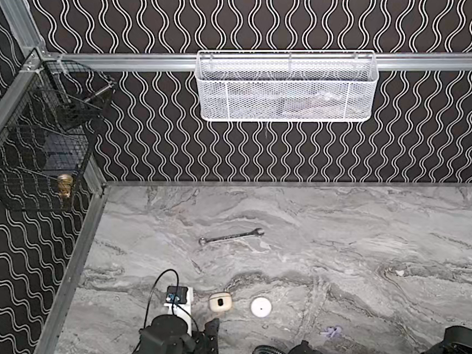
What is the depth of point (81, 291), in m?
1.009
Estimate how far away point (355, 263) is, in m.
1.060
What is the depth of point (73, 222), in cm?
113.2
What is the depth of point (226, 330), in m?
0.940
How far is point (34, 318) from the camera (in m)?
0.954
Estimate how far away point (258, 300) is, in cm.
97.5
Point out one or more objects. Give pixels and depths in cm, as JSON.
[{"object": "steel combination wrench", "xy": [255, 230], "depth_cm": 111.8}]
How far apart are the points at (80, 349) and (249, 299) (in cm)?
39.2
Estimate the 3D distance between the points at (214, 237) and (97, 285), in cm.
31.5
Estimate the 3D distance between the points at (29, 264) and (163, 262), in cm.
29.8
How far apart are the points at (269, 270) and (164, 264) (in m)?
0.269
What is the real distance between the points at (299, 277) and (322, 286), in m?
0.060
